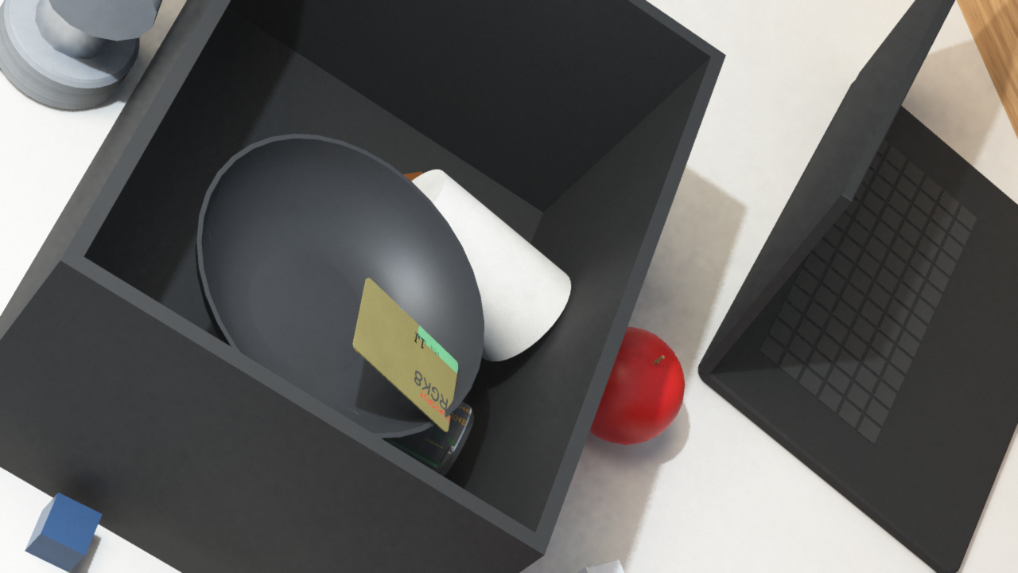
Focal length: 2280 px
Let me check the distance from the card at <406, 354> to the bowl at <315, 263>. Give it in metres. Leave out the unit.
0.10
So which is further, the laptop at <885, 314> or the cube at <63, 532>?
laptop
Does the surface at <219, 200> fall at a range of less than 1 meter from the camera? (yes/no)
no
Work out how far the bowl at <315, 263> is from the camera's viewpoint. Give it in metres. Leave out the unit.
1.36
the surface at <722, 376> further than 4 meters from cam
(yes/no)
no
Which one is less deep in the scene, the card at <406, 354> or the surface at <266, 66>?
card at <406, 354>
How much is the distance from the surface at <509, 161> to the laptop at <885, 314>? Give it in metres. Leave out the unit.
0.34
